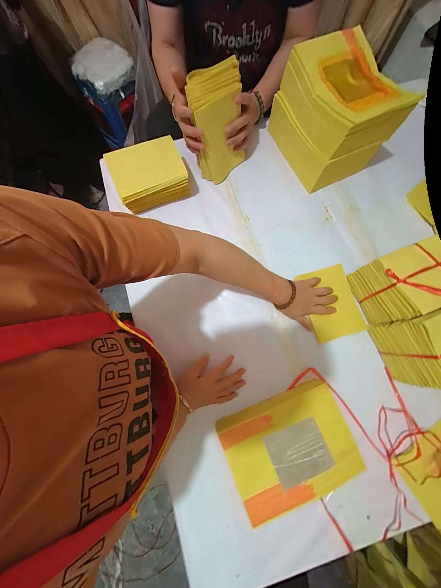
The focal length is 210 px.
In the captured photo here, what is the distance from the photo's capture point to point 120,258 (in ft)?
0.686

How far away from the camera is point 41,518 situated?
134 mm

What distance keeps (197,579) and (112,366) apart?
1.604 ft

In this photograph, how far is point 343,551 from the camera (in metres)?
0.374

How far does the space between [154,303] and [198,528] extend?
43.9 centimetres

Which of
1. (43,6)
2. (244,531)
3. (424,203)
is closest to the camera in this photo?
(244,531)

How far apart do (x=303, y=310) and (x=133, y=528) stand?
5.257ft

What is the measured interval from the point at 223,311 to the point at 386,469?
43.8 cm

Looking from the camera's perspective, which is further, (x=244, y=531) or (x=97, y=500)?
(x=244, y=531)

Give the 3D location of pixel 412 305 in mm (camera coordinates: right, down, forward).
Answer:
(323, 20, 350)

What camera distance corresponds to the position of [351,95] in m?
0.449

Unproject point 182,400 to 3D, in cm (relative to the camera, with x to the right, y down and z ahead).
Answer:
(-6.8, 19.3, 37.5)

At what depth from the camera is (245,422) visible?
1.274ft

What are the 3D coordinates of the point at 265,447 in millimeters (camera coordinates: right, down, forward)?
(82, 280, 379)

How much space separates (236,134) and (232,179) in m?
0.098

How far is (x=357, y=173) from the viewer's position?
21.84 inches

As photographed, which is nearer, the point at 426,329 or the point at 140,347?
the point at 140,347

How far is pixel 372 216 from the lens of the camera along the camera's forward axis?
526 mm

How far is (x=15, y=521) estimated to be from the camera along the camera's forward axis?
0.405 ft

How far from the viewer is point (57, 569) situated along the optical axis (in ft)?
0.455

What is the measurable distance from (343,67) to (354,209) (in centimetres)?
28.6

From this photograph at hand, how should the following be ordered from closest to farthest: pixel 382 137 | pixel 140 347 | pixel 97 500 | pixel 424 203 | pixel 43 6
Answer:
pixel 97 500 < pixel 140 347 < pixel 382 137 < pixel 424 203 < pixel 43 6

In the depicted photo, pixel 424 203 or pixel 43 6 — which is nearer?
pixel 424 203
